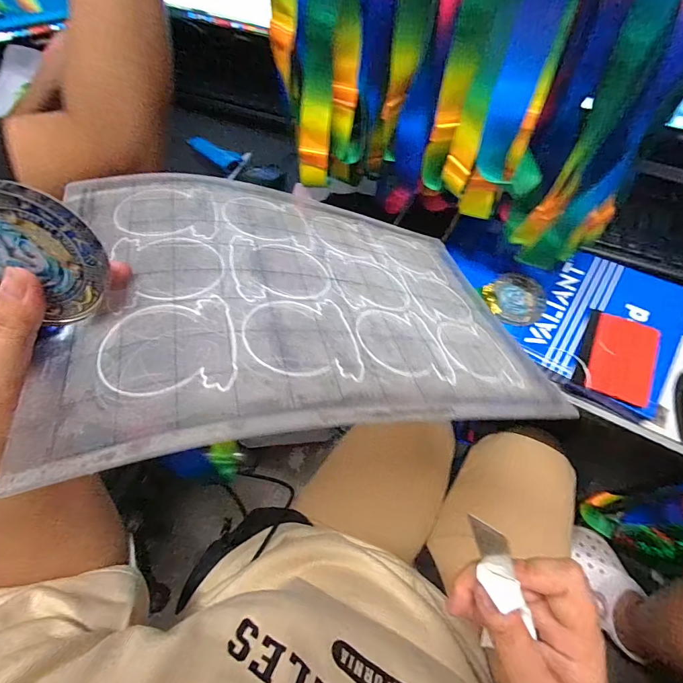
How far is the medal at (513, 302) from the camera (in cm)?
45.7
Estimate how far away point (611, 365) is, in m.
0.409
